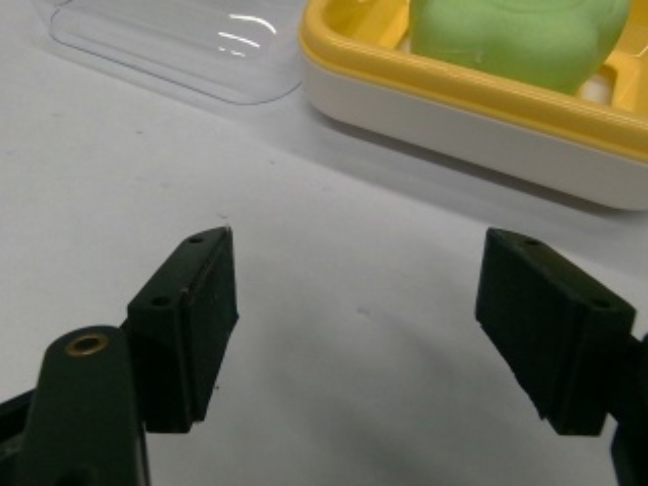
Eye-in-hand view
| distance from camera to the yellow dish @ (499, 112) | 12.3 centimeters |
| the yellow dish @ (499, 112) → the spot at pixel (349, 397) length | 8.8 centimeters |
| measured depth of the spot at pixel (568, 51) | 11.9 centimeters |
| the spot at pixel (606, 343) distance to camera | 6.9 centimeters |
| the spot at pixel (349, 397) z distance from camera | 11.3 centimeters |
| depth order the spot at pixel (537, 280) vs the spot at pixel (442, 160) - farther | the spot at pixel (442, 160) |
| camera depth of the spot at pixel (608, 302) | 7.0 centimeters |
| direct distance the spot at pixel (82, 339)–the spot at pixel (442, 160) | 12.5 centimeters |
